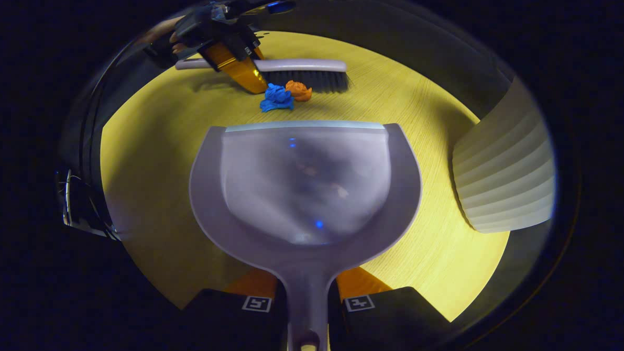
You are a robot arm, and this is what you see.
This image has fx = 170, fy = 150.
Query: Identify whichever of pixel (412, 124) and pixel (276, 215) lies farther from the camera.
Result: pixel (412, 124)
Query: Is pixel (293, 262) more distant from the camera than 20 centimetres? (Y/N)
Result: N
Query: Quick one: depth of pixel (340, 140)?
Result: 16.1 centimetres
